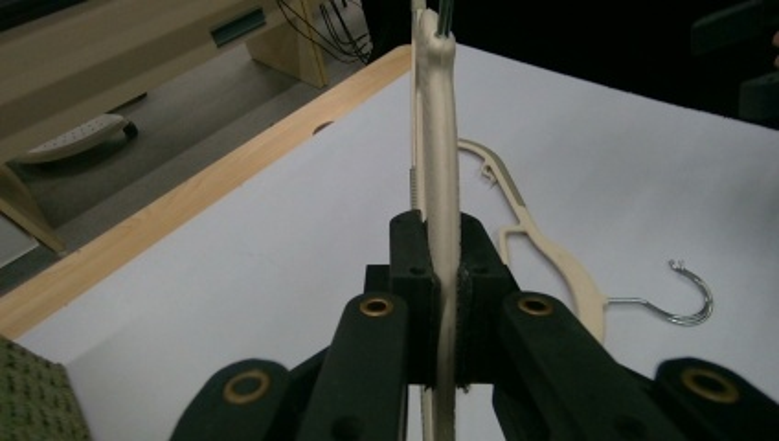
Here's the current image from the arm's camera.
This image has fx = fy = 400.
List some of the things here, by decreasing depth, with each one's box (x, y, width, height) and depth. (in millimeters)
1. wooden desk: [0, 0, 327, 252]; 1103 mm
2. wooden desk: [0, 46, 779, 395]; 389 mm

